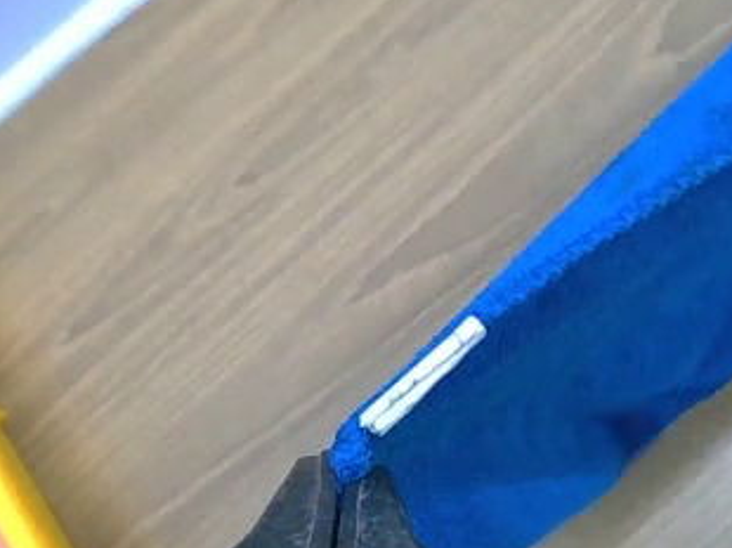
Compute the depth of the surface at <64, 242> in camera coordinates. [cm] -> Roughly 50.5 cm from the viewpoint.
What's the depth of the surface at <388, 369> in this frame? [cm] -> That's 43.1 cm.
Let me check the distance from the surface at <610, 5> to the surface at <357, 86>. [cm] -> It's about 13.2 cm.
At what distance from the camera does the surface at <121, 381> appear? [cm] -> Around 46.5 cm.
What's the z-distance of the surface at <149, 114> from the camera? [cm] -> It's roughly 52.1 cm from the lens.
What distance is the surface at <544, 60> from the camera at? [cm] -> 47.1 cm, roughly.
